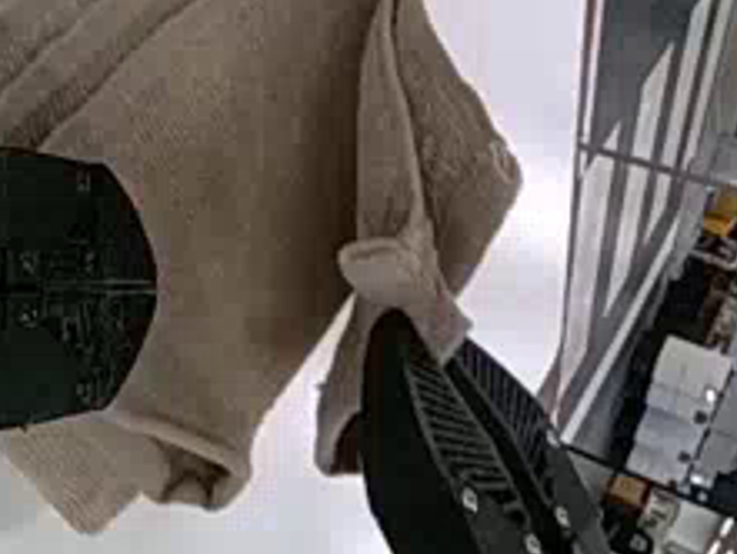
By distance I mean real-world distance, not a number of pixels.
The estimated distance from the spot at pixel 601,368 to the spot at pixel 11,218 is 257in.
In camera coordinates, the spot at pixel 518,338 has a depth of 29in.
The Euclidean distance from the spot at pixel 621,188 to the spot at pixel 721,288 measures 160in.
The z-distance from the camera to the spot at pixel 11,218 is 6in.
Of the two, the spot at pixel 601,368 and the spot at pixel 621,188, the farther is the spot at pixel 601,368.
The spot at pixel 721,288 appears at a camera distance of 311in.
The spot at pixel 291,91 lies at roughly 10in from the camera.
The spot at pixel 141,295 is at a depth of 7in.
